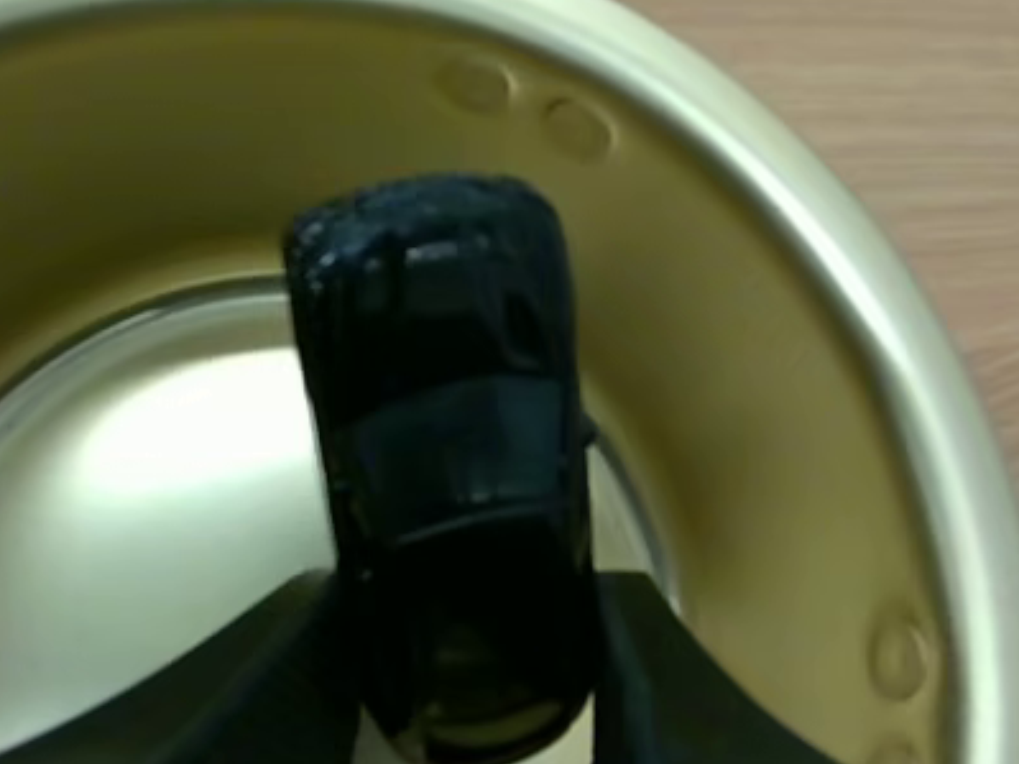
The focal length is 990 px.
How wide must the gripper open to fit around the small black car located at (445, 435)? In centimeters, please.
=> 2.6 centimeters
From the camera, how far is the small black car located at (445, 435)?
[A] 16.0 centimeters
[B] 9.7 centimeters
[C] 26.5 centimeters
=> B
